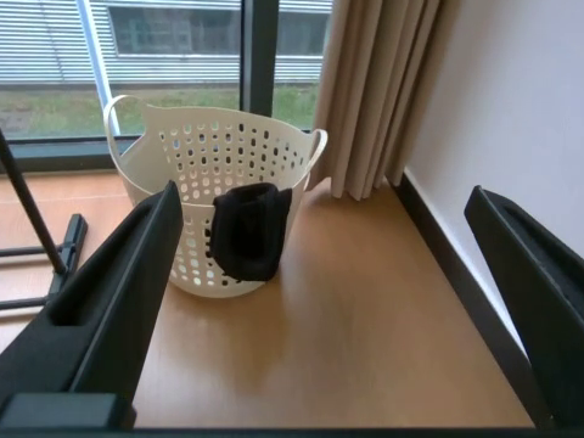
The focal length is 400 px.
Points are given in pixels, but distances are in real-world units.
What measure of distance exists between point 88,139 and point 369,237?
947 millimetres

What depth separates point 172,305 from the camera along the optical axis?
0.903 metres

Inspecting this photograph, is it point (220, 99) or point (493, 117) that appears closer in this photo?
point (493, 117)

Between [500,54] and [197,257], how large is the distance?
0.805 metres

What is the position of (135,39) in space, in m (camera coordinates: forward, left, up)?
(1.207, 0.482, 0.554)

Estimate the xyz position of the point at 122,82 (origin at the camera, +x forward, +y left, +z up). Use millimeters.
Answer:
(1281, 554, 448)

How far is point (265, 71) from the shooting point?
1.208 m

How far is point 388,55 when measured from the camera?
3.480 ft

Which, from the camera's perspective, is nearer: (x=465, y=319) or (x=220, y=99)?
(x=465, y=319)

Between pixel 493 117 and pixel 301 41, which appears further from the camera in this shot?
pixel 301 41

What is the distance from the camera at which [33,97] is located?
4.020 feet

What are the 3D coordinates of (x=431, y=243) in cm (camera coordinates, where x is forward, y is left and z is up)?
(111.5, -39.8, -7.1)

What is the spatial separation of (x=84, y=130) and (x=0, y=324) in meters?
0.732

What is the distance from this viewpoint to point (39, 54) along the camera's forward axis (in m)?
1.149

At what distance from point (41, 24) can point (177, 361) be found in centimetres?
100.8

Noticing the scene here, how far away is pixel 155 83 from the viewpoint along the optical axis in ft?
4.313

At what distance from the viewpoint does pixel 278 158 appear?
1.044 meters

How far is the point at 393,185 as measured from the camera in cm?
131.0

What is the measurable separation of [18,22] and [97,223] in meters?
0.606

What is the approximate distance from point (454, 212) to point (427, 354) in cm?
40.8

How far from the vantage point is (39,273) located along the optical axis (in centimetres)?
92.3
